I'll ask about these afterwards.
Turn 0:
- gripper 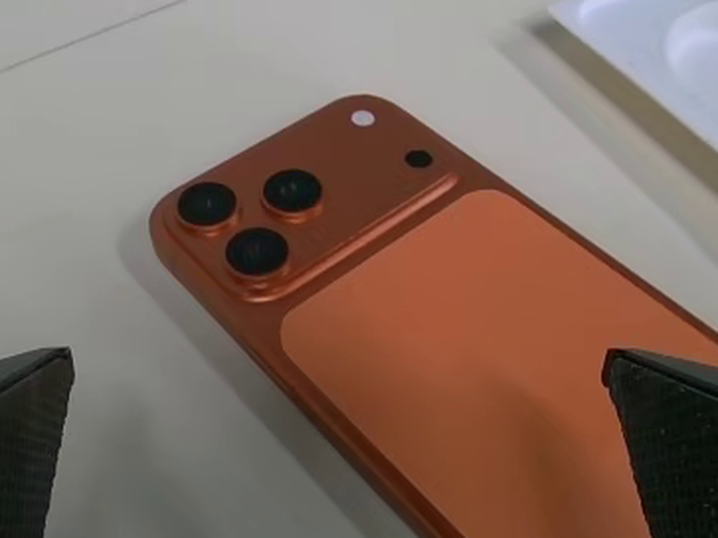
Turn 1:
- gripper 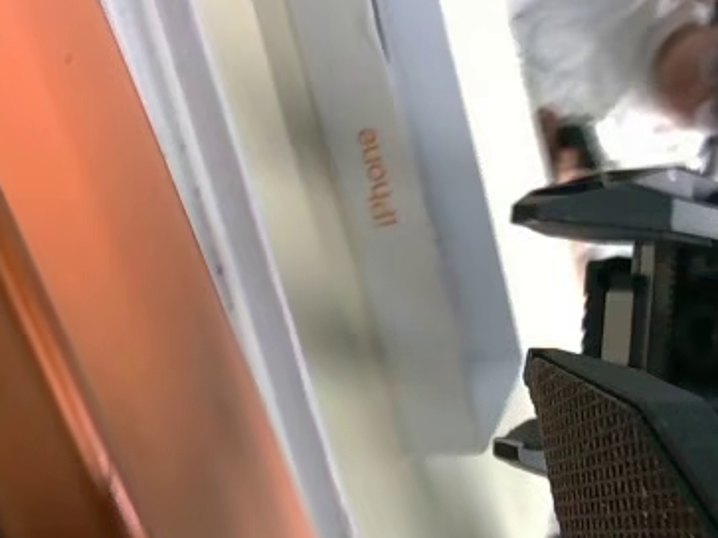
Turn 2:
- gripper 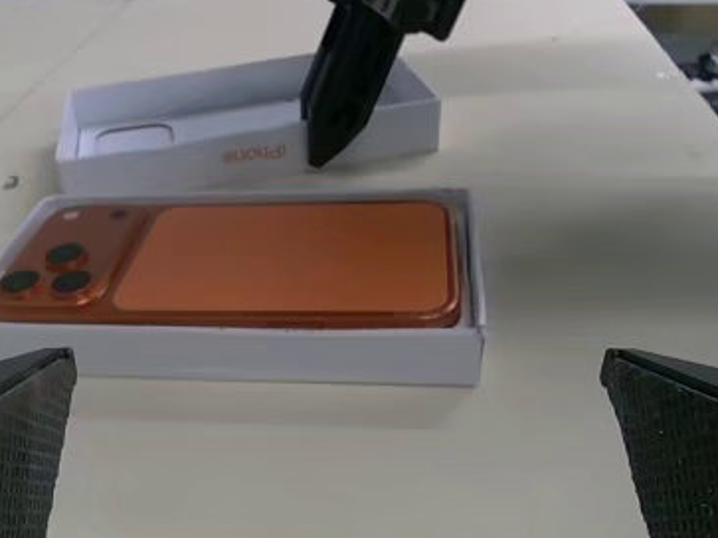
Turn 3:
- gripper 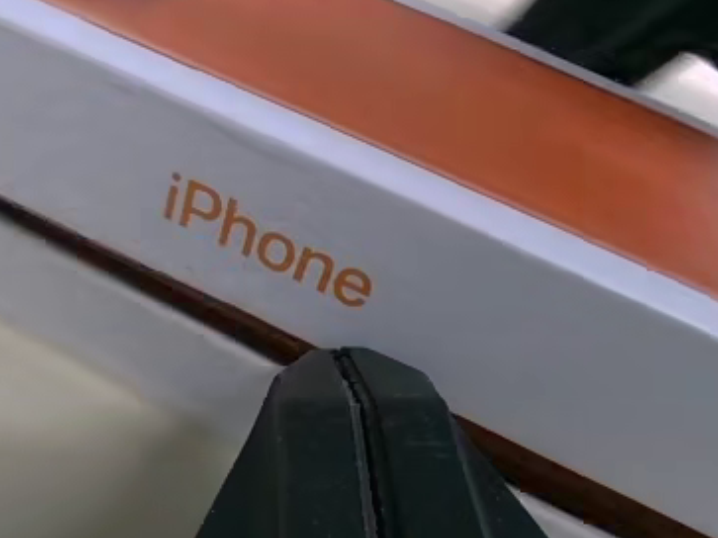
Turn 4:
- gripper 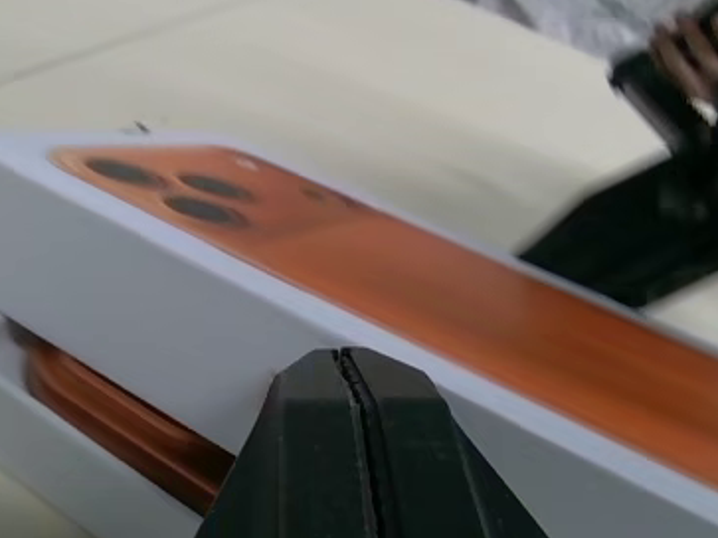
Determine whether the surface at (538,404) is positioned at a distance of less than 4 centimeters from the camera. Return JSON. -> {"answer": false}
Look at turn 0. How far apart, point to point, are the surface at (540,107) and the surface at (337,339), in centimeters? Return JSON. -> {"answer_cm": 12.0}
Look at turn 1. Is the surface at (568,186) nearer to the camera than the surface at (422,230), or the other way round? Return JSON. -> {"answer": "surface at (568,186)"}
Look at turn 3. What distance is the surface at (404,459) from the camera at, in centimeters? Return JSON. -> {"answer_cm": 6.8}
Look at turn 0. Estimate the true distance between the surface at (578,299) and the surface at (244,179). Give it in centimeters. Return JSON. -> {"answer_cm": 7.7}
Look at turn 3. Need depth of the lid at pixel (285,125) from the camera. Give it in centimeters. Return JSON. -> {"answer_cm": 9.1}
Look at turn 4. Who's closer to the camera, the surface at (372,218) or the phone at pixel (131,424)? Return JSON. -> {"answer": "phone at pixel (131,424)"}
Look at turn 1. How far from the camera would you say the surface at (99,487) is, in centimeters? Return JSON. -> {"answer_cm": 5.6}
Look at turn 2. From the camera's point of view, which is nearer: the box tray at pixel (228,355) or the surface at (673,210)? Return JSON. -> {"answer": "box tray at pixel (228,355)"}
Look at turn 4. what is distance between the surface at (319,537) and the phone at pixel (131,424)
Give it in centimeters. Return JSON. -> {"answer_cm": 7.2}
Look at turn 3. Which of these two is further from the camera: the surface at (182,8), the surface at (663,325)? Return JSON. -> {"answer": "surface at (182,8)"}
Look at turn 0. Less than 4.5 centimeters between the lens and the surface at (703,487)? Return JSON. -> {"answer": false}
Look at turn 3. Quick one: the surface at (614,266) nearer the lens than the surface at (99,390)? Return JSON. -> {"answer": true}
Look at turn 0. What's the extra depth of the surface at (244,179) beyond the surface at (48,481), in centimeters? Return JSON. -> {"answer_cm": 8.9}
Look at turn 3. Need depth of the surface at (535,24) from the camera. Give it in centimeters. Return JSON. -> {"answer_cm": 18.6}
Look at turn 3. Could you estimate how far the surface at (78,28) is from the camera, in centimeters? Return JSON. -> {"answer_cm": 9.5}
